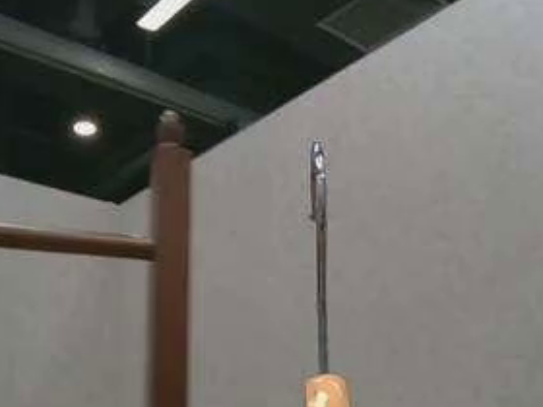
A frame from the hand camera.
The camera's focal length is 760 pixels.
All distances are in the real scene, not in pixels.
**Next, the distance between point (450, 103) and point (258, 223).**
2.3 ft

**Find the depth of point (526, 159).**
4.8 ft

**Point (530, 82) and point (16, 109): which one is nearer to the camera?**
Point (530, 82)

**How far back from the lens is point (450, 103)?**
5.4 ft

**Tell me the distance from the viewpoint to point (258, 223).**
7.0 ft

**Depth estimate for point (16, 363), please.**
7.9 ft

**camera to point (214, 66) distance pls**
16.3 ft

